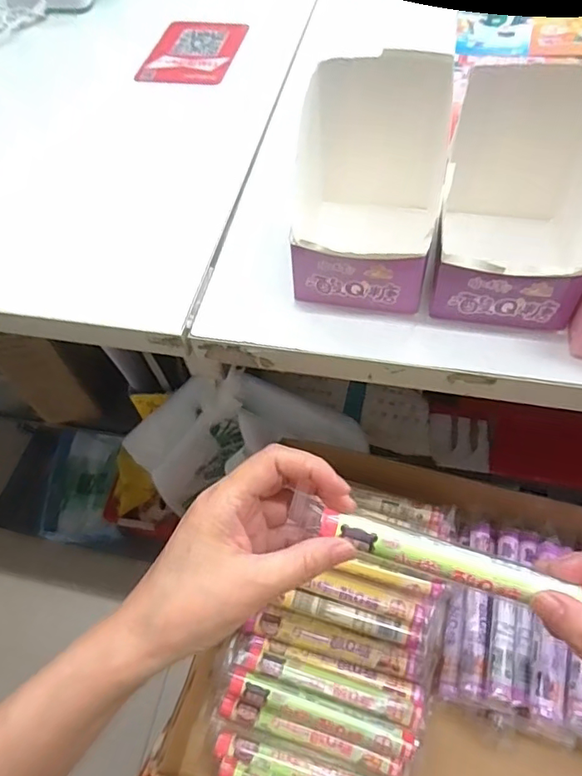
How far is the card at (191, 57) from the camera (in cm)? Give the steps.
Endpoints: (135, 80), (247, 26)
True size ≈ 12.4 cm
Apparent size = √((247 - 135)² + (80 - 26)²) = 124 px
Focal length ≈ 540 px
Distance = focal length × true size / apparent size = 540 × 12.4 / 124 = 54.0 cm
